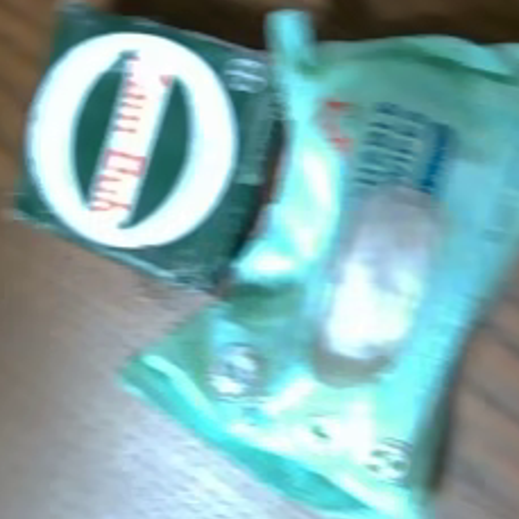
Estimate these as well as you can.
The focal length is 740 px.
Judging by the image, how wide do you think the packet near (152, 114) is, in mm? Roughly 66 millimetres.
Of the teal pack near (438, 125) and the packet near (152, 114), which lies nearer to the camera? The teal pack is in front.
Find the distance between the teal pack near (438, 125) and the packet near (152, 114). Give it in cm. Just about 7.1 centimetres.
